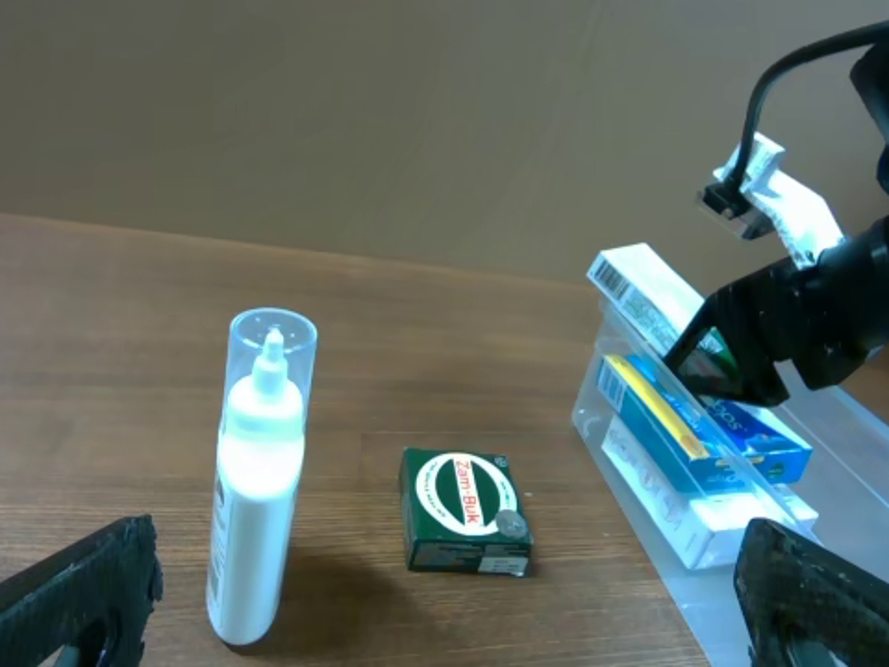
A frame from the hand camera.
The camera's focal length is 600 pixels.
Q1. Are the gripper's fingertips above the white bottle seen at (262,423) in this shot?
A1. No.

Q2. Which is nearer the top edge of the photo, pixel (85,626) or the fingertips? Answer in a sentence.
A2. The fingertips are closer to the top edge than pixel (85,626).

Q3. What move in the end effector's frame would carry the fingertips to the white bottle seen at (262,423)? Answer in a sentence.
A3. Measured from the fingertips in the tool frame, the white bottle seen at (262,423) lies 2.5 inches left, 1.8 inches down and 3.9 inches forward.

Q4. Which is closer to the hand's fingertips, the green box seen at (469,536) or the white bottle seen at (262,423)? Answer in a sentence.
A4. The fingertips lie closer to one of the green box seen at (469,536) and the white bottle seen at (262,423): the white bottle.

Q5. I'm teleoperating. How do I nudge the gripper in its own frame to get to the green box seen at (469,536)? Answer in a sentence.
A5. Measured from the fingertips in the gripper's own frame, the green box seen at (469,536) lies 0.4 inches right, 5.9 inches down and 6.1 inches forward.

